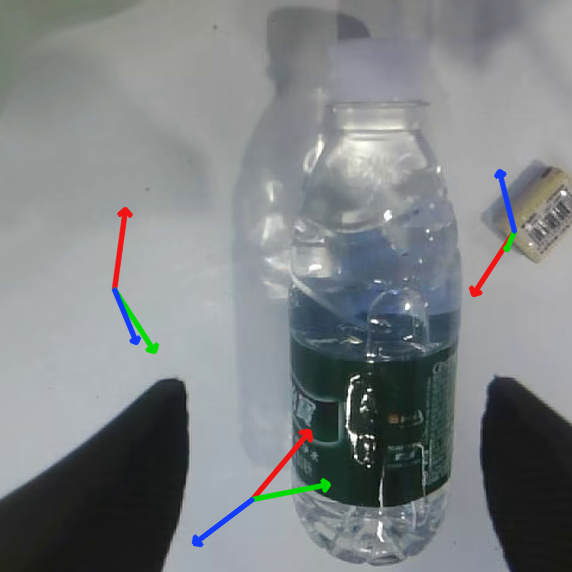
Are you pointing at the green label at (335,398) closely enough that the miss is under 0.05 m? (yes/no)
Yes
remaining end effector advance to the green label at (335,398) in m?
0.061 m
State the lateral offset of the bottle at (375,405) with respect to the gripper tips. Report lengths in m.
Right 0.013 m
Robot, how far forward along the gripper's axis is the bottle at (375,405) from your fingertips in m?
0.058 m
